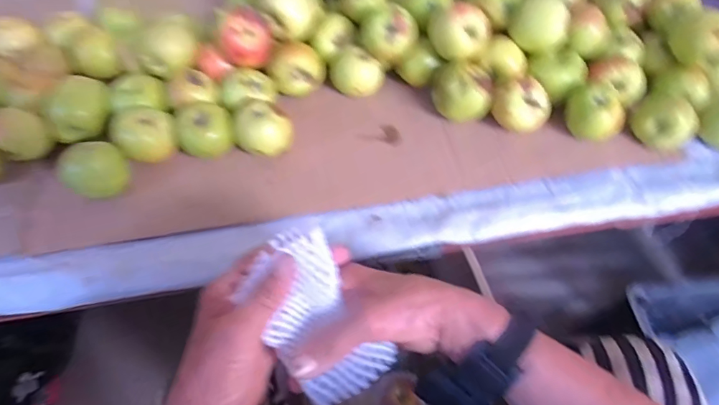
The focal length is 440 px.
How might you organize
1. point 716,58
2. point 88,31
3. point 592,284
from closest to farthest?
point 716,58 → point 88,31 → point 592,284

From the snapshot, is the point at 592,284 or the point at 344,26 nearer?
the point at 344,26

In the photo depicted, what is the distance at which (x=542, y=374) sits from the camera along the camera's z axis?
0.950 feet

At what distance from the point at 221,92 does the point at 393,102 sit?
0.685ft

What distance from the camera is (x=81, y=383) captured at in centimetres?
79.6

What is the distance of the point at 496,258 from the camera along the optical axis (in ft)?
2.855

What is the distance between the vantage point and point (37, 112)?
1.637 feet

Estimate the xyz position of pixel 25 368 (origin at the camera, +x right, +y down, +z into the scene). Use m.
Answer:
(-0.431, 0.214, 0.584)

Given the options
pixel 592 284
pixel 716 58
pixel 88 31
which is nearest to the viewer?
pixel 716 58

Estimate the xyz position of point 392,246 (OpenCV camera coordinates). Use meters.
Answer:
(0.035, 0.045, 0.439)

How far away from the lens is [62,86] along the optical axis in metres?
0.519

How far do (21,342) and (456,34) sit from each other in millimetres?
669

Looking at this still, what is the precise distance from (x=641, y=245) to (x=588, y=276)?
11.8 centimetres

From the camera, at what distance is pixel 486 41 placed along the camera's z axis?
0.504 m

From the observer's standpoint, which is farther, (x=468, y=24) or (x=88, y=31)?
(x=88, y=31)

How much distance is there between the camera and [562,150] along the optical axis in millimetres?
502

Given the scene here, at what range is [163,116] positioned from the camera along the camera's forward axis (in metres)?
0.486

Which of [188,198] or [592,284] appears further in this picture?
[592,284]

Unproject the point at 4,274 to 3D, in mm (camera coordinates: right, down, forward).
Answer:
(-345, 70, 441)

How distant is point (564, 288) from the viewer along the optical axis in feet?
2.740

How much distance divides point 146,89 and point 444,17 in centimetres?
35.4

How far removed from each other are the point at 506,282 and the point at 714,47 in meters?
0.524

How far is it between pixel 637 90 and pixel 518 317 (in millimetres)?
515
